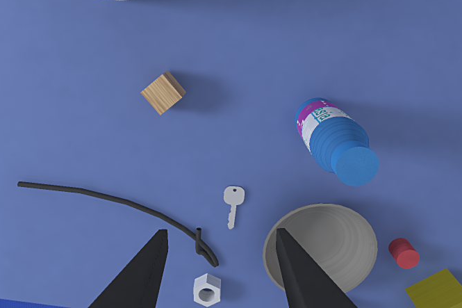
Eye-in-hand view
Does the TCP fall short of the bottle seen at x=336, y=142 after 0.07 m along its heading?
Yes

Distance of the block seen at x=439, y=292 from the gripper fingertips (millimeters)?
Approx. 375 mm

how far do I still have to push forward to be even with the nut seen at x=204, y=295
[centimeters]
Approx. 22.2 cm

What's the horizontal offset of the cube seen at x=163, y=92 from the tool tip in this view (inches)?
Left by 2.2 in

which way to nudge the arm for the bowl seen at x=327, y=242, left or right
Right

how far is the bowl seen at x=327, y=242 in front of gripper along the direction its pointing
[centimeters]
Approx. 21.6 cm

